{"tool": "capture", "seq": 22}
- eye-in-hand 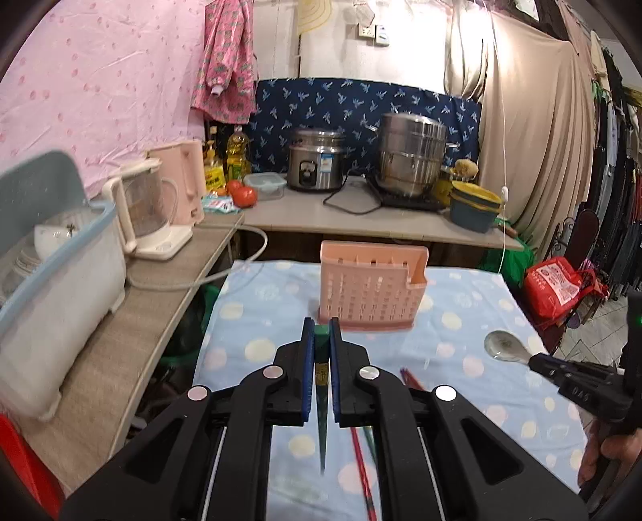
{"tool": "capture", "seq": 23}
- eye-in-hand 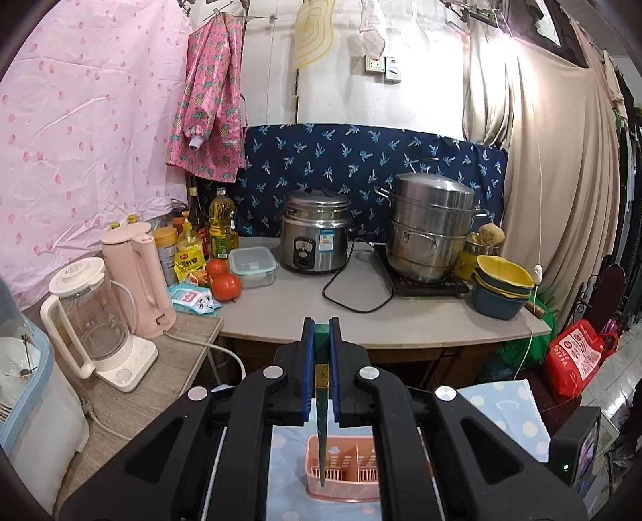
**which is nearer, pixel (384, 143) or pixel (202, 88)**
Pixel (202, 88).

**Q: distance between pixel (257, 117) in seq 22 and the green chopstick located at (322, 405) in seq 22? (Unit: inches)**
About 50.6 in.

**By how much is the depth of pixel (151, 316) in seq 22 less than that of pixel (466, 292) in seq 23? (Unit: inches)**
15.3 in.

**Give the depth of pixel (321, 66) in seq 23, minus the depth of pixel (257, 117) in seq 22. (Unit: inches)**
-8.1 in.

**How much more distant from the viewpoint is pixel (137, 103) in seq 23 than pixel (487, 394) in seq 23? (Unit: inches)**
About 4.2 in.

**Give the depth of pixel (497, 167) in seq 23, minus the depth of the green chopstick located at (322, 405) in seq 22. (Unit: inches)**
29.6 in.

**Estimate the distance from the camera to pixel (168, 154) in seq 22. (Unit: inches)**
About 19.6 in.

